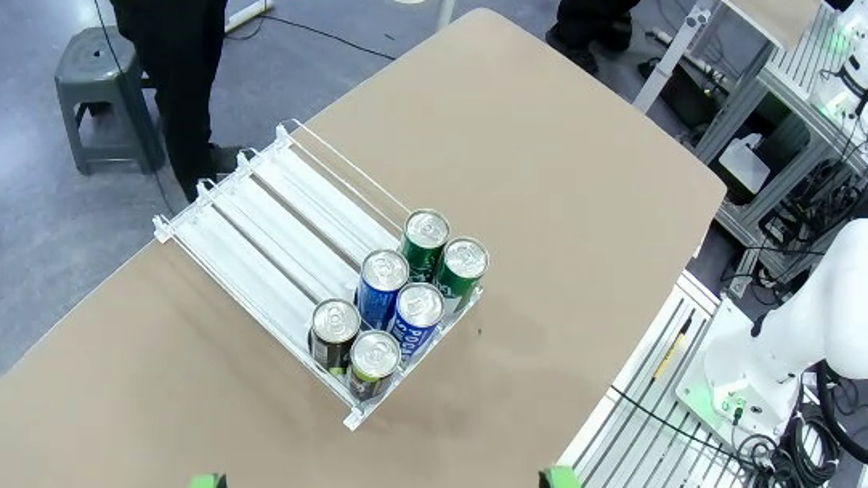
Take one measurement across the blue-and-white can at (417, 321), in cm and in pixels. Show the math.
Physical size: about 4.4 cm
Opposite edges: (395, 318), (436, 325)
Size in the image = sqrt((436 - 395)^2 + (325 - 318)^2) = 42 px
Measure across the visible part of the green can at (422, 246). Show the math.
Physical size: about 4.5 cm
Opposite edges: (401, 239), (439, 252)
Size in the image = sqrt((439 - 401)^2 + (252 - 239)^2) = 40 px
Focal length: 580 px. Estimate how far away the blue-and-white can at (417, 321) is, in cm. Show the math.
Depth = focal length * physical size / size in the image = 580 * 4.4 / 42 = 60.8 cm
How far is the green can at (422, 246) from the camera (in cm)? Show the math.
Depth = focal length * physical size / size in the image = 580 * 4.5 / 40 = 65.2 cm
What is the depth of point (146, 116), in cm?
166.8
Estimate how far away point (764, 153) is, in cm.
182.6
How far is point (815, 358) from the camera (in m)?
0.684
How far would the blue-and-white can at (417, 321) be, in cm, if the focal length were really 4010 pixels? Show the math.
Depth = focal length * physical size / size in the image = 4010 * 4.4 / 42 = 420.1 cm
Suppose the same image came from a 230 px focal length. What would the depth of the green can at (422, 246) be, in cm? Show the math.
Depth = focal length * physical size / size in the image = 230 * 4.5 / 40 = 25.9 cm
